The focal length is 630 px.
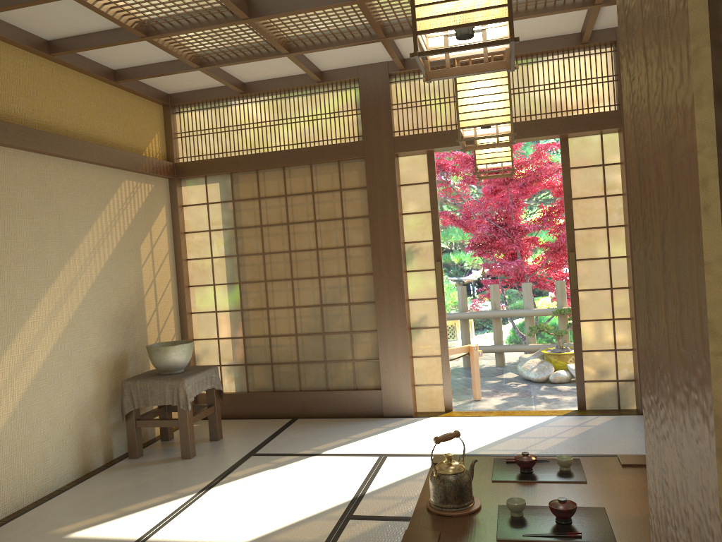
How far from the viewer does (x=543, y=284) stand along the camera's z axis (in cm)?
847

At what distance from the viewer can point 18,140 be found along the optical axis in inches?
154

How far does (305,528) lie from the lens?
322 centimetres

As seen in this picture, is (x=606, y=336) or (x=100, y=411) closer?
(x=100, y=411)

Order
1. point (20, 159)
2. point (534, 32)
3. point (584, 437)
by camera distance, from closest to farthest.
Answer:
point (20, 159)
point (584, 437)
point (534, 32)

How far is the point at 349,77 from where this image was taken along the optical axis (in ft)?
17.4

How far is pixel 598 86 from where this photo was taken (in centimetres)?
493

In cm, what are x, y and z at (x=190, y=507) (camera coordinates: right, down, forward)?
(-99, 137, 363)

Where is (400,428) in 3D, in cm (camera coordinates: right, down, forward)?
(31, 125, 494)

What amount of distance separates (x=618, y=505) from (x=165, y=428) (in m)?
3.73

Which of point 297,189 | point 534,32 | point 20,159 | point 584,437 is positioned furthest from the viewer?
point 297,189

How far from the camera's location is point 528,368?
6.88 meters

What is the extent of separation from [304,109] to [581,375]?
3.27 meters

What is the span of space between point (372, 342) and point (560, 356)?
2596mm

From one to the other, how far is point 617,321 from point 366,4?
314 cm

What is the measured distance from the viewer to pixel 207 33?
420 centimetres

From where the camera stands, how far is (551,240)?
1112cm

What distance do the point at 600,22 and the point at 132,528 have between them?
4.63 metres

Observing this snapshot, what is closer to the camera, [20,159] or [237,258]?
[20,159]

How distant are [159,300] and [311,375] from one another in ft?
4.87

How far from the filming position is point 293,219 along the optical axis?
18.3 ft

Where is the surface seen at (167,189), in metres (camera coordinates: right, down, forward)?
(-1.77, -0.74, 5.71)
